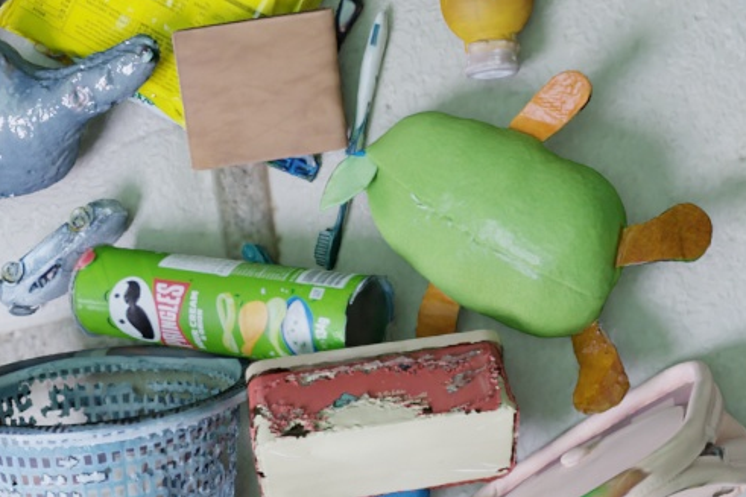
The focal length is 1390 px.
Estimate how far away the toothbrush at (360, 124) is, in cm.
100.6
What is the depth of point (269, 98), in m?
0.965
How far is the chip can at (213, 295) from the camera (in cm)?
98.4
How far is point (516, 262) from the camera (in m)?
0.882
